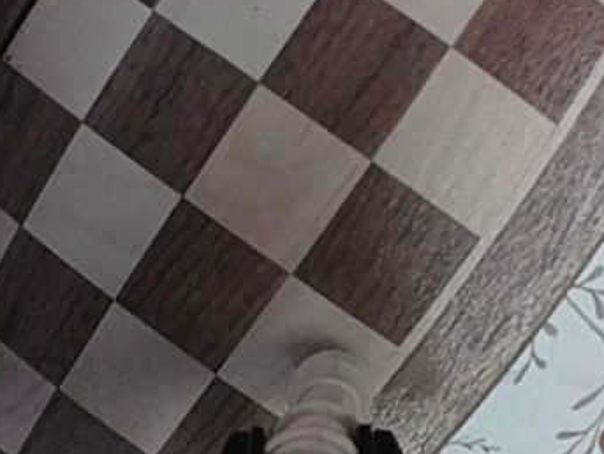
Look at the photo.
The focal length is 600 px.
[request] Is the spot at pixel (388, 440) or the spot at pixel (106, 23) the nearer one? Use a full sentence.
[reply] In the comparison between the spot at pixel (388, 440) and the spot at pixel (106, 23), the closer to the camera is the spot at pixel (388, 440).
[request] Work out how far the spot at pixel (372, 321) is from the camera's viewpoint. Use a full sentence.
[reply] The image puts the spot at pixel (372, 321) at a depth of 5 inches.
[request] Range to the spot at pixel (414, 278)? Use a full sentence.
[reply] Relative to the camera, the spot at pixel (414, 278) sits at a depth of 5 inches.
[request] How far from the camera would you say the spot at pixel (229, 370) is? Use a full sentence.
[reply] Relative to the camera, the spot at pixel (229, 370) sits at a depth of 5 inches.
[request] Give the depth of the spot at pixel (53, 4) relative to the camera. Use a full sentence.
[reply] From where the picture was taken, the spot at pixel (53, 4) is about 5 inches away.
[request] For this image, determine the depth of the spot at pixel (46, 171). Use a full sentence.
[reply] The depth of the spot at pixel (46, 171) is 5 inches.
